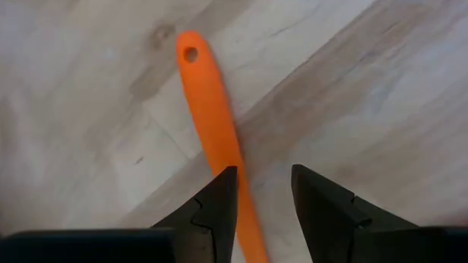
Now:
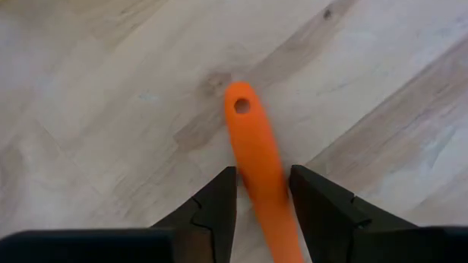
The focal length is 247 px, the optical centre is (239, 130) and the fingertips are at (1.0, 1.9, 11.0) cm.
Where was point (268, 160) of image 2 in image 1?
[219, 107]
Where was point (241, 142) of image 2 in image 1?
[193, 90]
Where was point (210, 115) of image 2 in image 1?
[158, 66]
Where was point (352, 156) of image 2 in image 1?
[294, 102]
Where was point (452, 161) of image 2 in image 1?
[399, 105]
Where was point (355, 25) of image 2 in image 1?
out of view
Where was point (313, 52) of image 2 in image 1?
out of view
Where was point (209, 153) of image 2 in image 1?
[160, 101]
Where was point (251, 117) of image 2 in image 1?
[199, 65]
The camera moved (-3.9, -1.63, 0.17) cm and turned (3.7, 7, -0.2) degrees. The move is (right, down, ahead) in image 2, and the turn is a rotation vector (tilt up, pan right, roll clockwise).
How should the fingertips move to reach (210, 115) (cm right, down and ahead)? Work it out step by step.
In image 1: (158, 66)
Lens distortion: small
Corrected for the turn = (158, 66) rotated by (-3.7, -7, 0.2) degrees = (125, 80)
Disparity in x = 125 - 210 = -85 px
Pixels from centre = 125 - 239 = -114 px
Depth = (focal length * move right - pixels from centre * move ahead) / disparity = (247 * (-3.9) - (-114) * 0.17) / (-85) = (-963.3 - (-19.38)) / (-85) = -943.92 / (-85) = 11.1 cm
Right of the camera = (x - centre x) * depth / focal length = (210 - 239) * 11.1 / 247 = -1.3 cm
Down from the camera = (y - centre y) * depth / focal length = (115 - 130) * 11.1 / 247 = -0.7 cm
From the fingertips = (right, down, depth) - fingertips = (-1.3, -0.7, 11.1) - (1.0, 1.9, 11.0) = (-2.3, -2.6, 0.1) cm
Between the fingers? no
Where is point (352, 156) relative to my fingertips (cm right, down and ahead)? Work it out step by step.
In image 1: (294, 102)
Lens distortion: small
Corrected for the turn = (294, 102) rotated by (-3.7, -7, 0.2) degrees = (263, 119)
Disparity in x = 263 - 352 = -89 px
Pixels from centre = 263 - 239 = 24 px
Depth = (focal length * move right - pixels from centre * move ahead) / disparity = (247 * (-3.9) - 24 * 0.17) / (-89) = (-963.3 - 4.08) / (-89) = -967.38 / (-89) = 10.9 cm
Right of the camera = (x - centre x) * depth / focal length = (352 - 239) * 10.9 / 247 = 5.0 cm
Down from the camera = (y - centre y) * depth / focal length = (156 - 130) * 10.9 / 247 = 1.1 cm
From the fingertips = (right, down, depth) - fingertips = (5.0, 1.1, 10.9) - (1.0, 1.9, 11.0) = (4.0, -0.8, -0.1) cm
Between the fingers? maybe
